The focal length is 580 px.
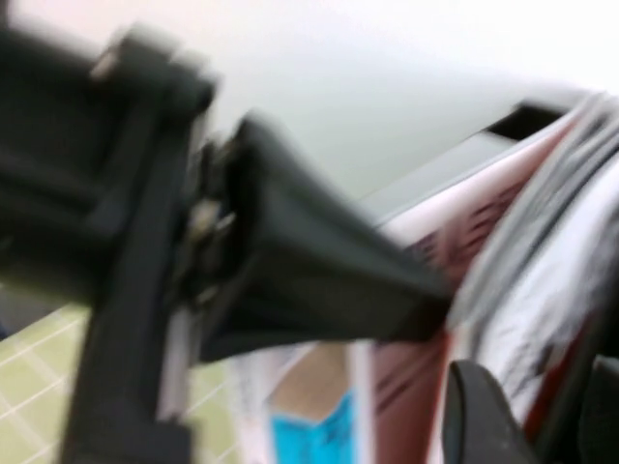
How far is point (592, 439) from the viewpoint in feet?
0.37

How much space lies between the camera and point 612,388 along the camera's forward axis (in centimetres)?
10.6

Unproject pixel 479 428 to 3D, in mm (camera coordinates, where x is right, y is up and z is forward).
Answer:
(26, -28, 85)

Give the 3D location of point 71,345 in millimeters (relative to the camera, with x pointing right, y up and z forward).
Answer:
(-188, -87, 481)

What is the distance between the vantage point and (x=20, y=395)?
1.431ft

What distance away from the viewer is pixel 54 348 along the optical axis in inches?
18.71

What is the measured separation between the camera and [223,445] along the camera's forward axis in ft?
1.39

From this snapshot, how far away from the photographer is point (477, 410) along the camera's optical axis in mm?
90

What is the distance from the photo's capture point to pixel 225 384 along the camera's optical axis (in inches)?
18.29

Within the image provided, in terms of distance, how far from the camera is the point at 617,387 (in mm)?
106

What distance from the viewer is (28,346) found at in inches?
18.57

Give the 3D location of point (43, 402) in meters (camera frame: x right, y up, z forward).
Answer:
(-0.191, -0.121, 0.435)
